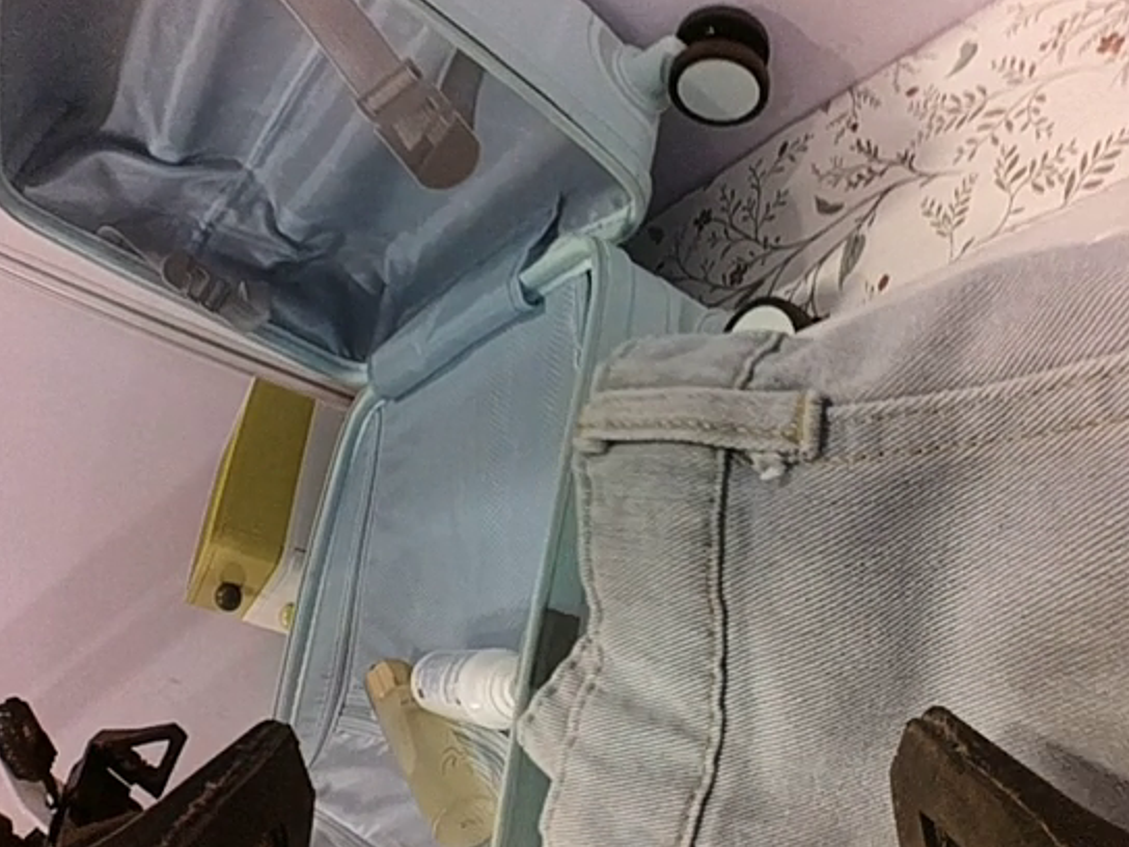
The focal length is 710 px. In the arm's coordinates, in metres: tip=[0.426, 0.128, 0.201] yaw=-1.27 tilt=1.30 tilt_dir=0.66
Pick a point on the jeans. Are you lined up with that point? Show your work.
Jeans: at (966, 499)
Where the gripper would land if lowered vertically: (785, 776)
Offset right in the image ≈ 0.050 m
Offset up in the image ≈ 0.032 m
Image right, in the arm's axes = (cos(yaw), sin(yaw)) = (cos(-1.27), sin(-1.27)) = (0.296, -0.955)
Image up, in the arm's axes = (-sin(yaw), cos(yaw)) = (0.955, 0.296)
Move = offset right × image right + offset up × image up = 0.050 × (0.296, -0.955) + 0.032 × (0.955, 0.296) = (0.045, -0.038) m
Target = tip + move = (0.426, 0.128) + (0.045, -0.038) = (0.471, 0.090) m
Distance to move = √(0.045² + (-0.038)²) = 0.059 m
Lined up (within 0.02 m)? 0.059 ≥ 0.02, so no
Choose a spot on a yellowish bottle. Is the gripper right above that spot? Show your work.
Yellowish bottle: at (457, 800)
Where the gripper would land if lowered vertically: (785, 776)
Offset right in the image ≈ -0.304 m
Offset up in the image ≈ 0.033 m (as if seen from straight overhead; perspective puts the point's pixel below the landing spot)
Image right, in the arm's axes = (cos(yaw), sin(yaw)) = (cos(-1.27), sin(-1.27)) = (0.296, -0.955)
Image up, in the arm's axes = (-sin(yaw), cos(yaw)) = (0.955, 0.296)
Move = offset right × image right + offset up × image up = -0.304 × (0.296, -0.955) + 0.033 × (0.955, 0.296) = (-0.058, 0.300) m
Target = tip + move = (0.426, 0.128) + (-0.058, 0.300) = (0.368, 0.428) m
Distance to move = √((-0.058)² + 0.300²) = 0.306 m
Lined up (within 0.02 m)? 0.306 ≥ 0.02, so no
